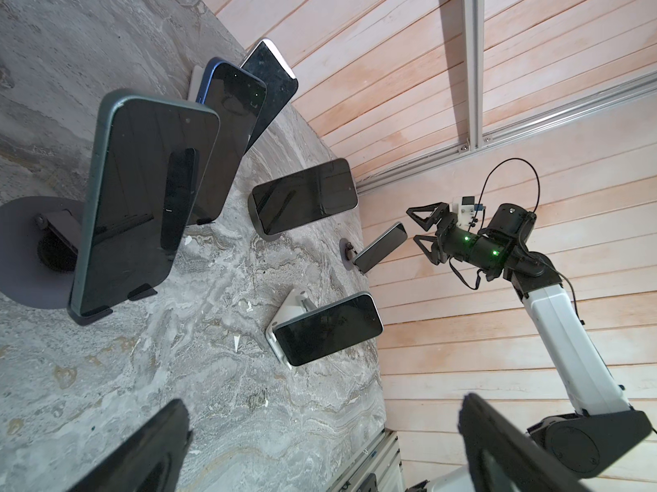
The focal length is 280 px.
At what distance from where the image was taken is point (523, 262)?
49.1 cm

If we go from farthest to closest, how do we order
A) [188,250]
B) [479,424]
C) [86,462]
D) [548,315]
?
[548,315], [188,250], [86,462], [479,424]

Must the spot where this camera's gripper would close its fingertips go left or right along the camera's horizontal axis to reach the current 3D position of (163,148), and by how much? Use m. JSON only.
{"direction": "left", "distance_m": 0.090}

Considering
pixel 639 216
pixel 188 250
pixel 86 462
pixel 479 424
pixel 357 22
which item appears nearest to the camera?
pixel 479 424

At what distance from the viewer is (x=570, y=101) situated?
0.733 metres

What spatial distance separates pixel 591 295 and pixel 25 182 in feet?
3.243

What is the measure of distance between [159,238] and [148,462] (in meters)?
0.160

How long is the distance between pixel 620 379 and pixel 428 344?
0.405 m

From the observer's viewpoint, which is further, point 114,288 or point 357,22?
point 357,22

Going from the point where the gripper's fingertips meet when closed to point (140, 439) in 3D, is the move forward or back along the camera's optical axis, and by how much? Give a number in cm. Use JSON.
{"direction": "back", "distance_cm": 2.1}

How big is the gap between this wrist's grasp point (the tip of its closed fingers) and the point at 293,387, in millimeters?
372

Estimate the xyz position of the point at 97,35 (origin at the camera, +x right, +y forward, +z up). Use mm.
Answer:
(-231, 278, 197)

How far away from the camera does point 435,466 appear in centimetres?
73.8

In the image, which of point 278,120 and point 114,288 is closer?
point 114,288

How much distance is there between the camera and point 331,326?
38.5 centimetres

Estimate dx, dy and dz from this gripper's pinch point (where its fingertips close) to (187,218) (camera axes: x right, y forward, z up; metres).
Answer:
(-0.107, 0.119, 0.073)

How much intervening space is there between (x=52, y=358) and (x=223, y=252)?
0.190m

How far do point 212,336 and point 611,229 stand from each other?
0.902 metres

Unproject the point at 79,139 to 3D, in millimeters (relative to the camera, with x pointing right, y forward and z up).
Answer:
(-221, 243, 89)

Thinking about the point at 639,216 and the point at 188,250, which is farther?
the point at 639,216

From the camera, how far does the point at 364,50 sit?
0.555 metres

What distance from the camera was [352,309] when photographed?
379 mm

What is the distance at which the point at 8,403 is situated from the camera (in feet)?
0.560

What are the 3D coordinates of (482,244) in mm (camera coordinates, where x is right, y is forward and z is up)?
(302, 550, 2)

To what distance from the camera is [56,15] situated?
0.249 meters

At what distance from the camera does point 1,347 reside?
174 millimetres

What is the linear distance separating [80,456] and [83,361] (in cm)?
6.3
